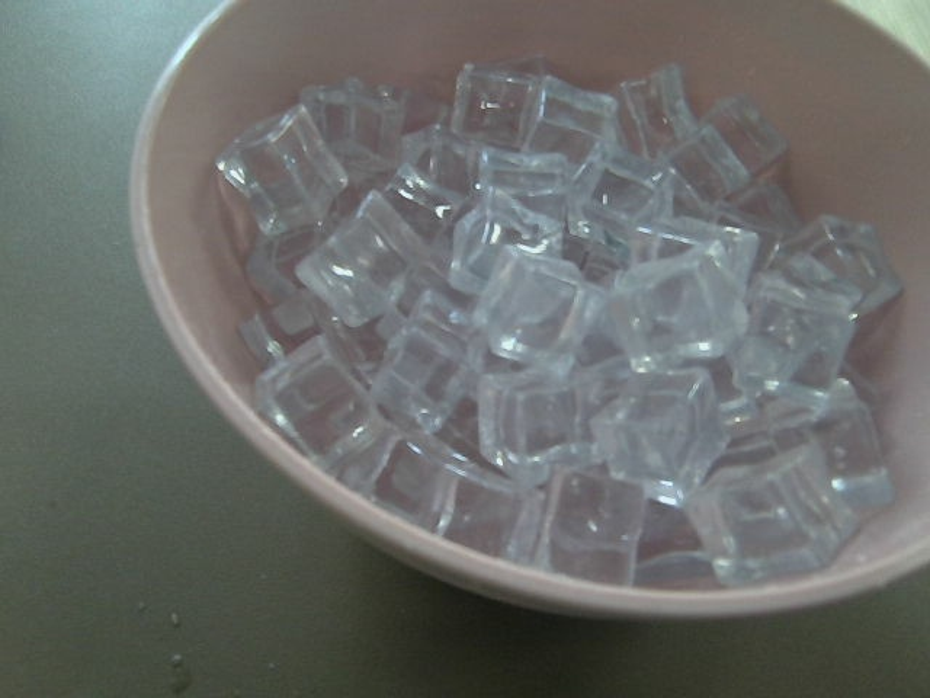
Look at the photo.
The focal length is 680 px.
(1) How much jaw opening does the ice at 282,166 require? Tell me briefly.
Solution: Roughly 1 inch.
